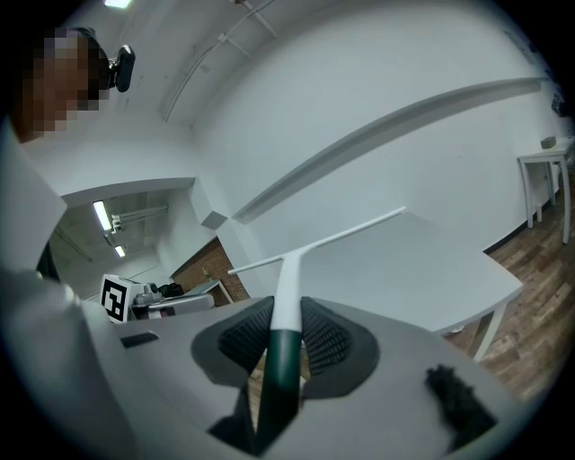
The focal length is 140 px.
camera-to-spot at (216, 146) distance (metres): 1.39
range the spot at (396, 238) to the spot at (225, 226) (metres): 1.73
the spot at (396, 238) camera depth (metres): 0.66
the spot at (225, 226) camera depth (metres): 1.63
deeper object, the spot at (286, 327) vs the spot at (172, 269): spot at (172, 269)
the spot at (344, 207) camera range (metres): 1.12
